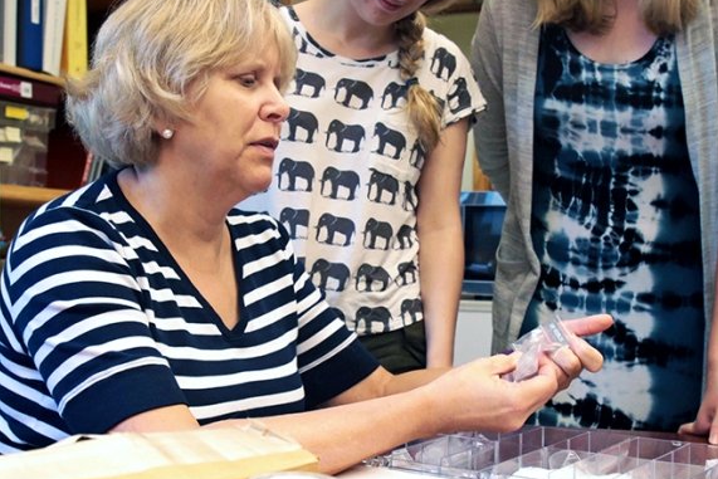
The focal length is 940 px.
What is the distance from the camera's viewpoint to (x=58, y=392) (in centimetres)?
98

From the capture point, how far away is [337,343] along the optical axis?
1.36 m

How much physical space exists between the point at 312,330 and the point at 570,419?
0.54m

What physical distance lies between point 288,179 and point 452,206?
0.34 metres

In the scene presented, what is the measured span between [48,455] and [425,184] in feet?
3.93

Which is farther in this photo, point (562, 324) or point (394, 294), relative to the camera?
point (394, 294)

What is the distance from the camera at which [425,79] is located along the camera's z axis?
1678 mm

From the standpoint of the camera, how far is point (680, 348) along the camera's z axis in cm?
158

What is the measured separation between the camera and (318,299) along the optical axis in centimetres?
138

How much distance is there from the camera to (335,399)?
1341 mm

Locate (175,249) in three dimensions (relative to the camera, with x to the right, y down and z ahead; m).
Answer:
(-0.23, 0.01, 1.19)

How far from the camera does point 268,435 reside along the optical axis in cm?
72

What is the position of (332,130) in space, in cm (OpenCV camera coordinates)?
(-5, -19, 160)

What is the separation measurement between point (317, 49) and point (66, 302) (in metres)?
0.78

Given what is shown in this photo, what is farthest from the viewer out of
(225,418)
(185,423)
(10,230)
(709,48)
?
(10,230)

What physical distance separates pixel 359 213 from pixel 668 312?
549mm

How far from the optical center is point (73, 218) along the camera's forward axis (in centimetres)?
108

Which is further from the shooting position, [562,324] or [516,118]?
[516,118]

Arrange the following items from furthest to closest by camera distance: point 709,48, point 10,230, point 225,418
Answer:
point 10,230, point 709,48, point 225,418

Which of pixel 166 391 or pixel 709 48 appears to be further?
pixel 709 48

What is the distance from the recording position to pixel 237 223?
1.34 metres

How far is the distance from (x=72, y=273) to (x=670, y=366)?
1.02m

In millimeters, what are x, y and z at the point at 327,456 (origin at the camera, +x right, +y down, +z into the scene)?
(-29, 205, 892)
